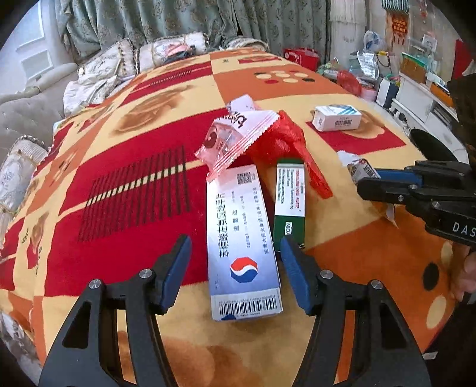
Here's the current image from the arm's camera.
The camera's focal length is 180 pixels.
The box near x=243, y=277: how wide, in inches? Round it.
I'd say 2 in.
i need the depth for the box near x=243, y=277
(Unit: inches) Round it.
It's roughly 4 in from the lens.
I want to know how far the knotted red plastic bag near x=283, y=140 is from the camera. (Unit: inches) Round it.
It's roughly 6 in from the lens.
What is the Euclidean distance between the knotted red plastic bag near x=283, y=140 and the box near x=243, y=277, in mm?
Best guess: 117 mm.
